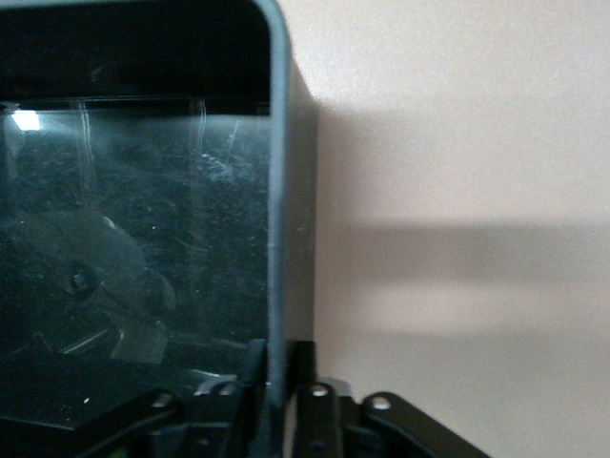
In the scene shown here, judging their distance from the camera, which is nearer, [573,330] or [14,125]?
[573,330]

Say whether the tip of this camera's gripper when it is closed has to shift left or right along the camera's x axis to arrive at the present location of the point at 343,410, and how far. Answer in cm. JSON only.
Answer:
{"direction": "right", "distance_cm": 2.2}

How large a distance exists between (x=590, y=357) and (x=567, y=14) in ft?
0.545

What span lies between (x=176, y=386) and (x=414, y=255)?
16.8 cm

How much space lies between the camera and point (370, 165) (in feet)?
0.635

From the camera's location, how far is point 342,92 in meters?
0.191

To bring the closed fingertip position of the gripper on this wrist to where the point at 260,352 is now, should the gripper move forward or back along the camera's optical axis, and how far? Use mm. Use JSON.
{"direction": "back", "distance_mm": 18}

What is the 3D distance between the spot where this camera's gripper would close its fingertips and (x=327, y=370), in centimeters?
6.2

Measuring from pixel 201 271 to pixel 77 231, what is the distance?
88 millimetres

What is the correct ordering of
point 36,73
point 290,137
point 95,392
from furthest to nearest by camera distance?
point 95,392
point 36,73
point 290,137

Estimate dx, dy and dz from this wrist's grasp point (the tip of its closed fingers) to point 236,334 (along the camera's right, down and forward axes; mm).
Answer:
(-32, 3, 59)

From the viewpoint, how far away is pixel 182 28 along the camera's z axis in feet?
0.399

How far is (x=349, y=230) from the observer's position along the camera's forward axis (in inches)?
7.92

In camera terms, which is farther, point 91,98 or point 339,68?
point 91,98

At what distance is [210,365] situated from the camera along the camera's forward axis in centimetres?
22.8

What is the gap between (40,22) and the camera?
0.122 meters

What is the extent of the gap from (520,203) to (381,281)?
80mm

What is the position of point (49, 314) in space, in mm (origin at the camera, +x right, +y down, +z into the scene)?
(-174, 57, 246)

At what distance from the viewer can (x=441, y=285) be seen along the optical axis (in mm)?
196

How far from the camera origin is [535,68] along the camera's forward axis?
172 millimetres

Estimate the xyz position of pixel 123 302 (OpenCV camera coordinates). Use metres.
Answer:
(-0.118, 0.047, 0.236)

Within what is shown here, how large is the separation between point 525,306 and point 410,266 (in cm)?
6.2

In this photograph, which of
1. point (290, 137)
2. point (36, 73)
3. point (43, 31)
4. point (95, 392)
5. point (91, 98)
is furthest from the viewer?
point (95, 392)

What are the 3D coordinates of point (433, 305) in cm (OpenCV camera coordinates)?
(6.8, 4.1, 19.9)

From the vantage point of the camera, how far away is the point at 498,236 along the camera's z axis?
0.615ft

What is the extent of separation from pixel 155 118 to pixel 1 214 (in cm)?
13.0

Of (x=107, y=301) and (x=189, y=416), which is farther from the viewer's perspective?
(x=107, y=301)
